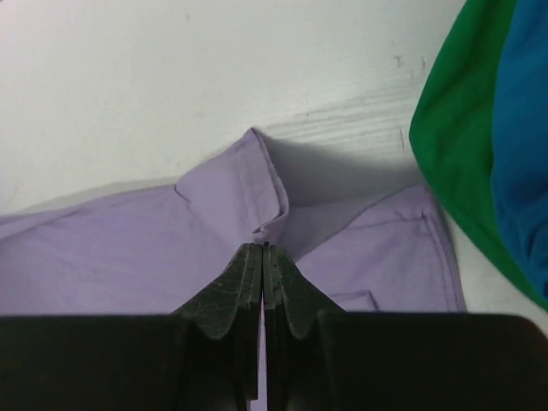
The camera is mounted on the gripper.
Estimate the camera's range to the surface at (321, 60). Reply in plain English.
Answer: Around 10.8 inches.
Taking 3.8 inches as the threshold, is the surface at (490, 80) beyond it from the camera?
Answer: yes
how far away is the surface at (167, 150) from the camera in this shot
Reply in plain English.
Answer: I'd estimate 14.0 inches.
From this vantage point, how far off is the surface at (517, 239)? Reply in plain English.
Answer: 7.3 inches, roughly.
